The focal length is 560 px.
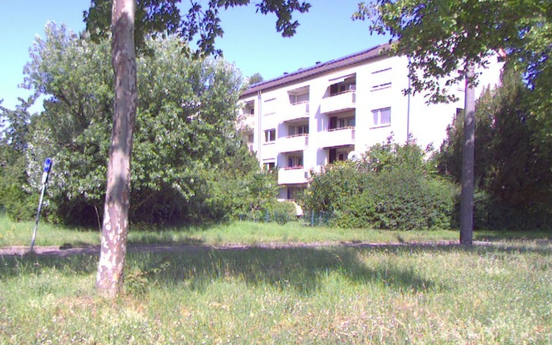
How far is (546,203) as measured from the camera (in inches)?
1500

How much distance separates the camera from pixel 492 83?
140ft

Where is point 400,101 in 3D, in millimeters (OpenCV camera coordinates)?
(8694, -4833, 42828)

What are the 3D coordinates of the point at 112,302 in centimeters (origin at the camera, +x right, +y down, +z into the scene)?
(-211, 162, 698)

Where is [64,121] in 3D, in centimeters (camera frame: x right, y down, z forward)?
(-930, -220, 2400)

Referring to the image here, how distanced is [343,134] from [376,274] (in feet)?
115

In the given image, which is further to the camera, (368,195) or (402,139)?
(402,139)

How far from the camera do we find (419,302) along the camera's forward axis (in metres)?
8.06

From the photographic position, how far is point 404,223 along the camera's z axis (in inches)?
1286

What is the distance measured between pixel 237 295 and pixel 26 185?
2409 centimetres

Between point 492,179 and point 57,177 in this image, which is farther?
point 492,179

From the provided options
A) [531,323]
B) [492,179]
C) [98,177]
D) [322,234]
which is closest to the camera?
[531,323]

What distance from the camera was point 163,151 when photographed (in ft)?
73.0

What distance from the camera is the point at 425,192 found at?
3352 cm

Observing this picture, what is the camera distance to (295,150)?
52.0 m

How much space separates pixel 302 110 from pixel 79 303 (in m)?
44.2

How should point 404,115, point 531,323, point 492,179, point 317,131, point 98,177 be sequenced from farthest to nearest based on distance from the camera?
1. point 317,131
2. point 404,115
3. point 492,179
4. point 98,177
5. point 531,323

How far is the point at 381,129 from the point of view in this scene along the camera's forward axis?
4403 cm

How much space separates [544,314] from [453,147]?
32.6 m

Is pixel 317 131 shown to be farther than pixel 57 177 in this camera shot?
Yes

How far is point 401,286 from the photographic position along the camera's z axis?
29.1 feet

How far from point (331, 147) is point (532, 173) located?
52.9 ft

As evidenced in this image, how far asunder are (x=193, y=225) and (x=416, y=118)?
20.2m
